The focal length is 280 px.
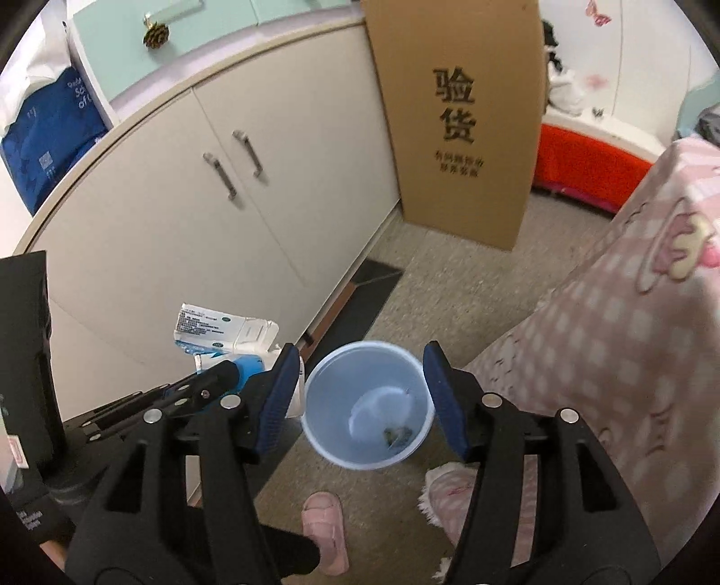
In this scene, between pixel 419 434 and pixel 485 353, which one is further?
pixel 419 434

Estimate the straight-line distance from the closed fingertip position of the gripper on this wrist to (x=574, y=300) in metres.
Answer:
0.14

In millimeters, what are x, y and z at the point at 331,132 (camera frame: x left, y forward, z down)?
(73, 605, -349)

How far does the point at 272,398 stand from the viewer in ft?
0.28

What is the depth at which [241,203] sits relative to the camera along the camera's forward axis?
18.72 inches

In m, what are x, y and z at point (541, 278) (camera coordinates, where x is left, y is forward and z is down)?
(-0.603, 0.791, 0.006)

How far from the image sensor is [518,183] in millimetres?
678

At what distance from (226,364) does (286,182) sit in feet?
1.56

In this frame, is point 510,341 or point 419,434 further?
point 419,434

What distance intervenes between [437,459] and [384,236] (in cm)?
77.9

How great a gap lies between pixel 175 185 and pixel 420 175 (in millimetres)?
722

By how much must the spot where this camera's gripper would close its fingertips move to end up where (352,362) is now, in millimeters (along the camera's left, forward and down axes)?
(21, 426, 139)

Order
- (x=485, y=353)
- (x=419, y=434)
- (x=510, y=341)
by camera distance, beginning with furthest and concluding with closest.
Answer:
(x=419, y=434), (x=485, y=353), (x=510, y=341)

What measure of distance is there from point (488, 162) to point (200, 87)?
720mm

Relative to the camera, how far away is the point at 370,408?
641 mm

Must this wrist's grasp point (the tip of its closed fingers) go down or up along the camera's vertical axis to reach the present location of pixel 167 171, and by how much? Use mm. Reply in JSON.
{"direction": "up", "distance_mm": 199}

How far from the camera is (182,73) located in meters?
0.34

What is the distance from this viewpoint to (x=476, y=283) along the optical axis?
33.07 inches

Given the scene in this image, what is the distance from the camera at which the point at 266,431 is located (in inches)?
2.82

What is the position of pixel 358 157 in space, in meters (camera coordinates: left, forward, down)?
(0.007, 0.732, -0.335)

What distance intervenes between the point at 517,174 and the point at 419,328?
0.54 meters

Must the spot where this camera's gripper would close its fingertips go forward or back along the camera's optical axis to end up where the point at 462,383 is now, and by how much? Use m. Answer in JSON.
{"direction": "back", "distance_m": 0.044}

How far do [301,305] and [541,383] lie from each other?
2.147 feet

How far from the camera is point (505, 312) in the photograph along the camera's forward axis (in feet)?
2.50

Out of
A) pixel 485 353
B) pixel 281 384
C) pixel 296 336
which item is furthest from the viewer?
pixel 296 336

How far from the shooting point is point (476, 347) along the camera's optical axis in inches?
28.47

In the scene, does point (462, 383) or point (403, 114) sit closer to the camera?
point (462, 383)
